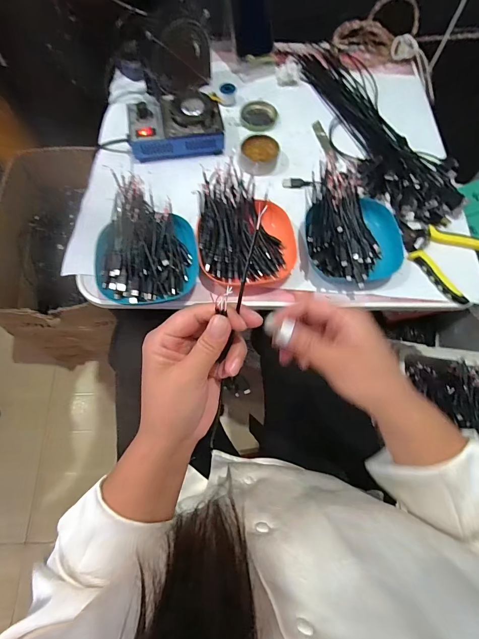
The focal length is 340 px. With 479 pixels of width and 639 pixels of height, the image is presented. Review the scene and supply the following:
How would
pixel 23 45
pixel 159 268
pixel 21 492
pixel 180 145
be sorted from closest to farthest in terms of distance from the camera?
pixel 159 268
pixel 180 145
pixel 23 45
pixel 21 492

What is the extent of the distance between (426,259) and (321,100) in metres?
0.36

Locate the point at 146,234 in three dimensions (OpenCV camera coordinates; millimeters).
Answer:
(-129, -118, 472)

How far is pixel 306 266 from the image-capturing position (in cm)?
50.3

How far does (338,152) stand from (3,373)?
987mm

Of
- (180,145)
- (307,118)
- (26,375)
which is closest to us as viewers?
(180,145)

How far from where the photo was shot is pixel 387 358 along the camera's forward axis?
28.7 cm

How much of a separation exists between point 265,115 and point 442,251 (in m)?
0.38

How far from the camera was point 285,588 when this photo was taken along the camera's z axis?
0.725 feet

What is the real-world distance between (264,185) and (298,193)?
0.06 meters

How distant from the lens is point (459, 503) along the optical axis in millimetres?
293

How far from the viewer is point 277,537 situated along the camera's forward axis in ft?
0.84

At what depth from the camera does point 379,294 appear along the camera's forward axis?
489 mm

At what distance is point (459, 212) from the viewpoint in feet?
1.76

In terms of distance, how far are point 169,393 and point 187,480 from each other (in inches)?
9.68

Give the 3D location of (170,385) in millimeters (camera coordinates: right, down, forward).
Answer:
(-53, 50, 257)

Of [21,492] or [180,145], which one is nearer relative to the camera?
[180,145]

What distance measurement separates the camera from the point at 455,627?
0.19m

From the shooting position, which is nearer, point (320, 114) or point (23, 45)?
point (320, 114)

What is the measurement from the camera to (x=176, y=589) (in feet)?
0.72

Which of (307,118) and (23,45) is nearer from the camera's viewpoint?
(307,118)

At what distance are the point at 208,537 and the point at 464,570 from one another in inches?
7.01

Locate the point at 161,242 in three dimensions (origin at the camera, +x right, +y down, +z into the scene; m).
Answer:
(-0.110, -0.108, 0.477)
